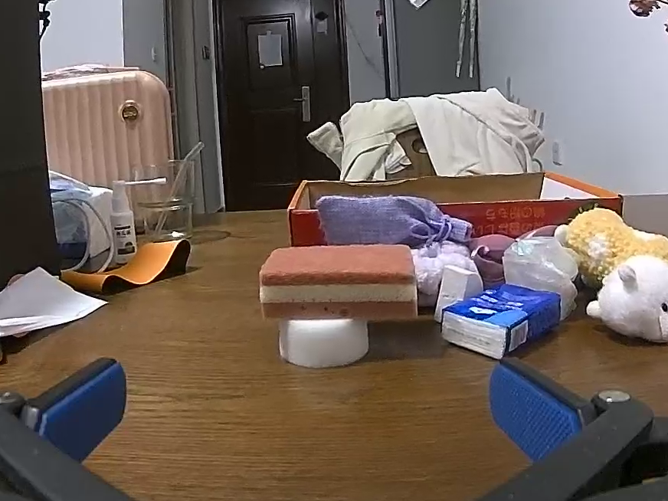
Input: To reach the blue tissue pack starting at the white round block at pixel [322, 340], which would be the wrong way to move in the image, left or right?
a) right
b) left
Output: b) left
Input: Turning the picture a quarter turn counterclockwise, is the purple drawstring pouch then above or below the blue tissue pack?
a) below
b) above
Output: a) below
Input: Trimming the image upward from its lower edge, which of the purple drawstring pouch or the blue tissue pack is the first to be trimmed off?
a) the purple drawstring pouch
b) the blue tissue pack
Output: b) the blue tissue pack
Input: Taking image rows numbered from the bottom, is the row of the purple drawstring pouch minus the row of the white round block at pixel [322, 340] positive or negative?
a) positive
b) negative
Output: a) positive
